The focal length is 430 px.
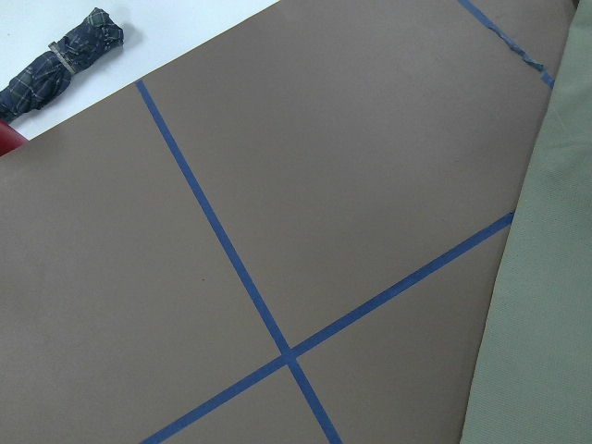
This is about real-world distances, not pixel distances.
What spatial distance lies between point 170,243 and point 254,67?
9.61 inches

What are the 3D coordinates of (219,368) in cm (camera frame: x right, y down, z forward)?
(-7.4, 13.9, 41.5)

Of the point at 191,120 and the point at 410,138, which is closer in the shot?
the point at 410,138

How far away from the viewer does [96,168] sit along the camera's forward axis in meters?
0.52

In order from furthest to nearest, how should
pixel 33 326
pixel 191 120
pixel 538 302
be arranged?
1. pixel 191 120
2. pixel 33 326
3. pixel 538 302

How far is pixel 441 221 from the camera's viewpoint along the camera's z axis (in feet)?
1.43

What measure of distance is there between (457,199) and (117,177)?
1.257 feet

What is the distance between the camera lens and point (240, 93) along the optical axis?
527mm

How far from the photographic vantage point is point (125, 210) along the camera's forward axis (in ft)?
1.61

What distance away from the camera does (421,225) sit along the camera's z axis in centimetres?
43.9

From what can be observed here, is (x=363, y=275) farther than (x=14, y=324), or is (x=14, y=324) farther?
(x=14, y=324)

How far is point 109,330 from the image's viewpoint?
1.455 ft

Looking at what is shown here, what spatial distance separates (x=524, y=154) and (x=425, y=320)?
0.21 m

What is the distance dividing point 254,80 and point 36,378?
409mm

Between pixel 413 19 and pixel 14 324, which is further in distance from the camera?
pixel 413 19

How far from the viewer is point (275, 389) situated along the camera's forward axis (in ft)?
1.32

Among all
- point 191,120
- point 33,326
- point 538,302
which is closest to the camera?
point 538,302

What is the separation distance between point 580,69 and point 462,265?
10.64 inches

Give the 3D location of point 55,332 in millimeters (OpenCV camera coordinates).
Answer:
(-252, 113, 450)

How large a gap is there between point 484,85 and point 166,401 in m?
0.47

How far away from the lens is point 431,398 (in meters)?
0.38

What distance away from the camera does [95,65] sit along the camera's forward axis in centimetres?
70.5

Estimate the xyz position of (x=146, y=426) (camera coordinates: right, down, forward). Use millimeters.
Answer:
(-141, 191, 405)
